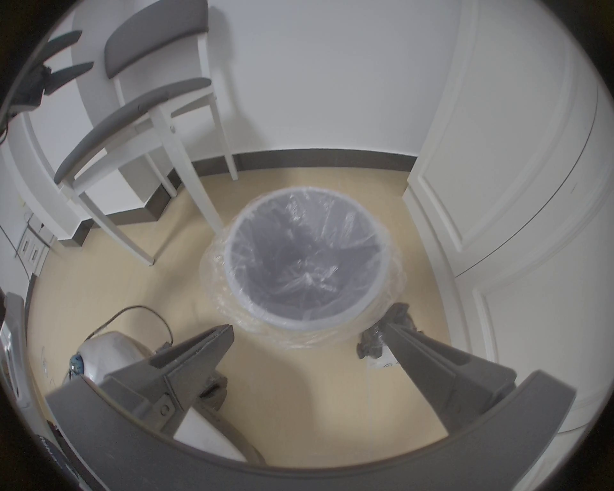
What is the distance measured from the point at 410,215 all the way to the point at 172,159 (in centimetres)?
73.6

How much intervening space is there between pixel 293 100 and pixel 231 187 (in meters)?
0.43

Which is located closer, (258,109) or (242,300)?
(242,300)

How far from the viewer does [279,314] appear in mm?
176

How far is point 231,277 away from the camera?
195 millimetres

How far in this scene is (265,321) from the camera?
17.0 centimetres

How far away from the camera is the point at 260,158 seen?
68.2 cm

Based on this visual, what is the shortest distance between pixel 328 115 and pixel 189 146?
620mm

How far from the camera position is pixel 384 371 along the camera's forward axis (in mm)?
316

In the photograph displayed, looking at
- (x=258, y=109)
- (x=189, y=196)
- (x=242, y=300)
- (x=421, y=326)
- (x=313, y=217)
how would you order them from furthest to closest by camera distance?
1. (x=189, y=196)
2. (x=258, y=109)
3. (x=421, y=326)
4. (x=313, y=217)
5. (x=242, y=300)

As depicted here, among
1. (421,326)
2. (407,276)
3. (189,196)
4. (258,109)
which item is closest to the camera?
(421,326)

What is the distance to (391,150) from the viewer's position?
2.125 ft

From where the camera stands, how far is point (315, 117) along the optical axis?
0.54m

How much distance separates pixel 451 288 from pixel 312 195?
45.0 centimetres

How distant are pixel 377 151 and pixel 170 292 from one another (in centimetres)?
97.2

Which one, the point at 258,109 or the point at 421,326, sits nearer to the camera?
the point at 421,326

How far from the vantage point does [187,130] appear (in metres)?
0.52

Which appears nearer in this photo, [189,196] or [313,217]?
[313,217]

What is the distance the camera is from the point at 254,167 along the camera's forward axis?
71.7cm

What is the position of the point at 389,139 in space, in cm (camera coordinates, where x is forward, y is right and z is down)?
(60.5, 36.1, -46.7)

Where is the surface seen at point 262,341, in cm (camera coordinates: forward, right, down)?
(37.0, -11.1, 23.7)

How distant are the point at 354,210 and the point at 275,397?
1.399 feet

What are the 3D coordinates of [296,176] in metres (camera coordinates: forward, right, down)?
(0.696, -0.047, -0.304)
